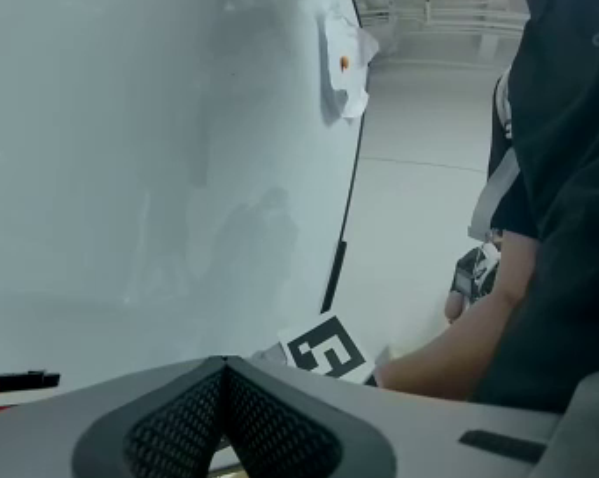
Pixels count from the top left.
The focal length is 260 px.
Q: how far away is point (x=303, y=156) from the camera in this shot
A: about 38.9 centimetres
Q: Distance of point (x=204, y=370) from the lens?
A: about 9.2 centimetres
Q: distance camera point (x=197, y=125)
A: about 17.9 centimetres
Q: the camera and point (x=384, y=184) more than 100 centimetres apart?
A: yes
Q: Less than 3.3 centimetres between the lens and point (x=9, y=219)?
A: no
